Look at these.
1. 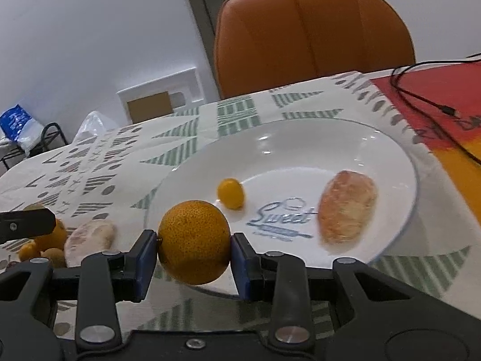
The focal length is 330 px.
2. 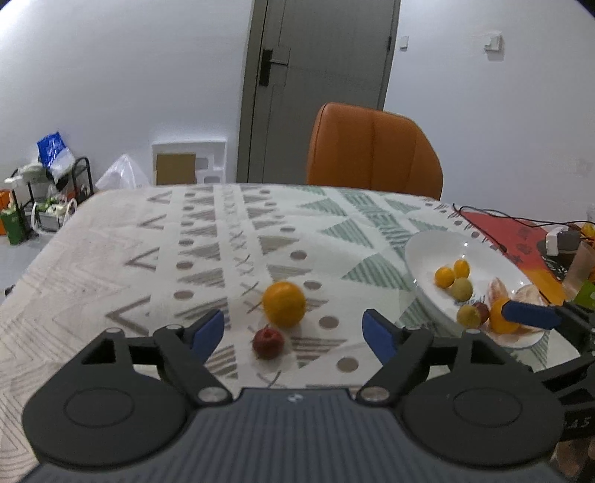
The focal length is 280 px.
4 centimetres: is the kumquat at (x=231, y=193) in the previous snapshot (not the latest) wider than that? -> nope
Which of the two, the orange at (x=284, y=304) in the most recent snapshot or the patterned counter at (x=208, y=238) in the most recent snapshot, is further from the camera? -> The patterned counter is further.
